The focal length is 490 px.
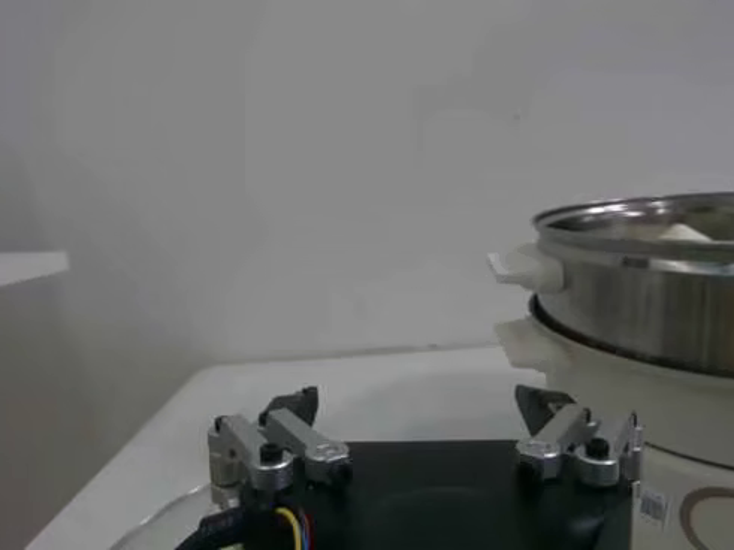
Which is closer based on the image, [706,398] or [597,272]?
[706,398]

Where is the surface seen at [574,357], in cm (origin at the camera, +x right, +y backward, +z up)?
(13.4, -30.8, -5.3)

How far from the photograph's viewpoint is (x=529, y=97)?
64.2 centimetres

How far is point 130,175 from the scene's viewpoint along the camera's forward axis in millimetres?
695

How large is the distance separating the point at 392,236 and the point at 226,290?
0.26 m

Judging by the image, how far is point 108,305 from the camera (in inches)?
29.36

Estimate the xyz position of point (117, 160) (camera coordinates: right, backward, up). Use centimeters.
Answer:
(-34.2, -69.1, 15.7)

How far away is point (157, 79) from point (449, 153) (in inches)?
15.69

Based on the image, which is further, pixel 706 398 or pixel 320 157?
pixel 320 157

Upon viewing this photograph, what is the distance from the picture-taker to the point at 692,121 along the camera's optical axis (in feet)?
2.09

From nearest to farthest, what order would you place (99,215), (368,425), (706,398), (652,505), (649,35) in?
(706,398)
(652,505)
(368,425)
(649,35)
(99,215)

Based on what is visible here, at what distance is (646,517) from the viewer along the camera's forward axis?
11.11 inches

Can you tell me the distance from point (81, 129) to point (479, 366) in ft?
2.06

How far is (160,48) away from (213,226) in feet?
0.78

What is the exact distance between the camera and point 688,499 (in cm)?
26.3

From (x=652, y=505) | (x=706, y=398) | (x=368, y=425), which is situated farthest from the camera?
(x=368, y=425)

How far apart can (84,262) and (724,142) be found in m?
0.92

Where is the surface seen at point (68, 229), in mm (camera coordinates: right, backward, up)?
(-425, -719, 65)

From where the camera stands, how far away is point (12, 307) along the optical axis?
0.75 meters

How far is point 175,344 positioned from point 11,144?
1.150 ft

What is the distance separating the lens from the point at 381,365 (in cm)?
69.0

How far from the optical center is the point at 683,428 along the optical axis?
10.38 inches

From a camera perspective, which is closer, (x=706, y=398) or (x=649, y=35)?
(x=706, y=398)
